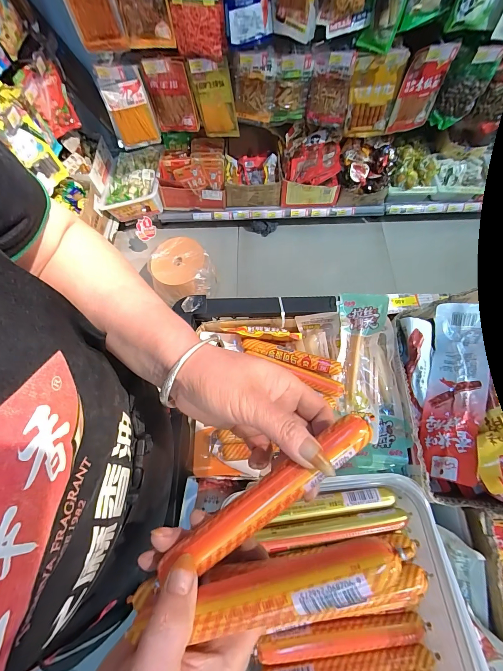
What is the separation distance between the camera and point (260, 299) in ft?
1.664

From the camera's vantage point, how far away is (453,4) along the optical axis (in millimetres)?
919

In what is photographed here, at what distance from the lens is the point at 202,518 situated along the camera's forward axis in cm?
21.1

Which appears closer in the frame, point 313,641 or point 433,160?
point 313,641

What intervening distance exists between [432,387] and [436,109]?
134.2 cm

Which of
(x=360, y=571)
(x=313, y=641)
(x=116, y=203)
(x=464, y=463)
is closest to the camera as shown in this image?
(x=360, y=571)

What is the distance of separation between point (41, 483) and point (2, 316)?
0.300 ft

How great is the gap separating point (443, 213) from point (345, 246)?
0.496 m

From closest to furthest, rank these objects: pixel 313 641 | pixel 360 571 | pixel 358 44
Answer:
pixel 360 571 < pixel 313 641 < pixel 358 44

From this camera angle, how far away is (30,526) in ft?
0.506

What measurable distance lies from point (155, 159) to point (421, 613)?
1.838 m

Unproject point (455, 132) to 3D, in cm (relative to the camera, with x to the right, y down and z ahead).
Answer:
(101.5, -101.1, 147.2)

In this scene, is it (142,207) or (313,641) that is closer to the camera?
(313,641)

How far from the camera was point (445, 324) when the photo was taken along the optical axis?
1.474 feet

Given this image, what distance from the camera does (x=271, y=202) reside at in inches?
57.44

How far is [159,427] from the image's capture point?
346mm

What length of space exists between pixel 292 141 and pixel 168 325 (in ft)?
4.876

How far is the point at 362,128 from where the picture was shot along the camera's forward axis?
1.247 metres

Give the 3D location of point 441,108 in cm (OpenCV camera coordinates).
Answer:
(76.6, -91.4, 118.9)

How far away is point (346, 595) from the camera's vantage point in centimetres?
15.3

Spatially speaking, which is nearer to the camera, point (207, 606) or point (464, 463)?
point (207, 606)

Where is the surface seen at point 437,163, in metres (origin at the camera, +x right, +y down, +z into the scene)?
(0.885, -0.820, 1.408)

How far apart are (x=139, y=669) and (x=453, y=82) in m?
1.684
